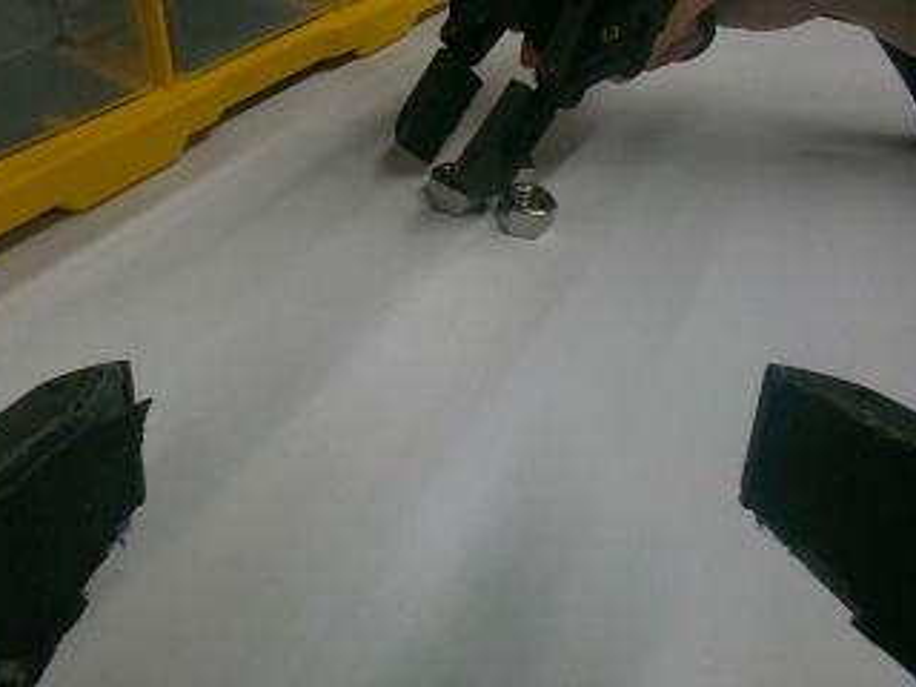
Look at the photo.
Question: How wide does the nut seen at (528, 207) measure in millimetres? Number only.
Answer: 21

